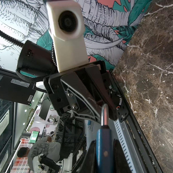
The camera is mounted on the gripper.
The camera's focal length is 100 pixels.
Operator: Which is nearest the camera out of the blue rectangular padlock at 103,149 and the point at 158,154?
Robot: The blue rectangular padlock at 103,149 is closest.
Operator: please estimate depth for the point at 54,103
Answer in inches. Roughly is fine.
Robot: 6 in or so.
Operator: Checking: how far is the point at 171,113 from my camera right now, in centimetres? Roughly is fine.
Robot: The point at 171,113 sits about 23 cm away.
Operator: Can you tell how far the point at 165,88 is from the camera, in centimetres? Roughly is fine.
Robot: That's 27 cm.
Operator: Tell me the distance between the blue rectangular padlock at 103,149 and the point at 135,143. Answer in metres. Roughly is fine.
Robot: Best guess: 0.35 m.
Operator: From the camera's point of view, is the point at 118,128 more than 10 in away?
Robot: yes
